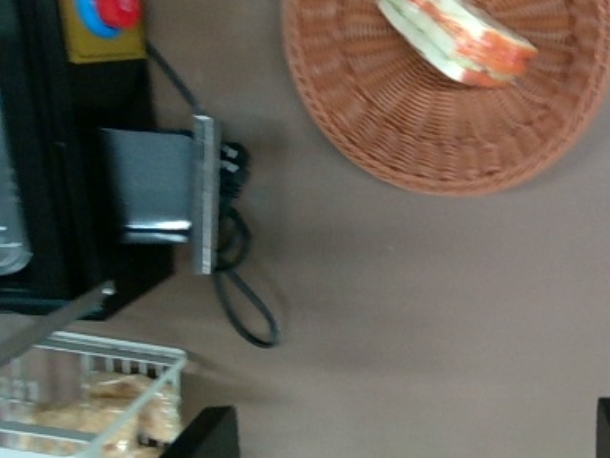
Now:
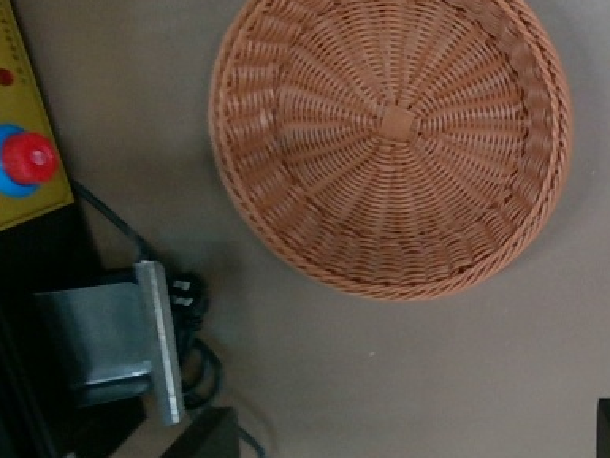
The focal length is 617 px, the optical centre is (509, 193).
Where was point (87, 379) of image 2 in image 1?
[132, 222]
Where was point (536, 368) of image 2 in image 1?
[541, 287]
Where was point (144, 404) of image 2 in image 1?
[178, 259]
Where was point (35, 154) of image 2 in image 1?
[123, 0]
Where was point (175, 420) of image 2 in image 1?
[206, 271]
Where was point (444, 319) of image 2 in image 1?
[464, 225]
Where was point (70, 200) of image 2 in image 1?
[143, 55]
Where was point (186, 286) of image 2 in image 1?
[233, 153]
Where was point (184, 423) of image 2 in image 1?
[207, 287]
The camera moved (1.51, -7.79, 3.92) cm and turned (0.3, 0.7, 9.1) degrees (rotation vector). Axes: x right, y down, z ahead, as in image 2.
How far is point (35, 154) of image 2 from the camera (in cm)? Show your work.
In image 1: (123, 0)
Lens distortion: small
Without the rotation = (123, 0) rotated by (-0.3, -0.7, -9.1) degrees = (87, 66)
Disparity in y = 66 - 154 = -88 px
Pixels from centre = 66 - 193 = -127 px
Depth = (focal length × move down - pixels from centre × move ahead) / disparity = (617 × (-7.79) - (-127) × 3.92) / (-88) = (-4806.43 - (-497.84)) / (-88) = -4308.59 / (-88) = 49.0 cm
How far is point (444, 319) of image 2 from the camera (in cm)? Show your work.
In image 1: (464, 225)
Lens distortion: small
Without the rotation = (464, 225) rotated by (-0.3, -0.7, -9.1) degrees = (462, 236)
Disparity in y = 236 - 319 = -83 px
Pixels from centre = 236 - 193 = 43 px
Depth = (focal length × move down - pixels from centre × move ahead) / disparity = (617 × (-7.79) - 43 × 3.92) / (-83) = (-4806.43 - 168.56) / (-83) = -4974.99 / (-83) = 59.9 cm
